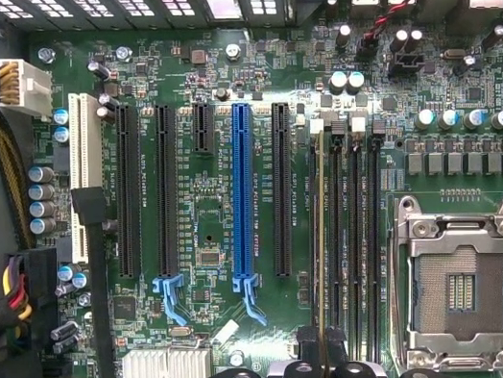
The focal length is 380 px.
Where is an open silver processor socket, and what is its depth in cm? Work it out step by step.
Location: (463, 289)
Edge pixels: (460, 215), (463, 370)
Size in pixels = sqrt((463 - 460)**2 + (370 - 215)**2) = 155 px
Actual size ~ 8.3 cm
Distance from the camera = focal length * actual size / size in pixels = 380 * 8.3 / 155 = 20.3 cm
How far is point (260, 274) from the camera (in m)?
0.20
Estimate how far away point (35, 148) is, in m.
0.20
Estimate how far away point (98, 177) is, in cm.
19.9
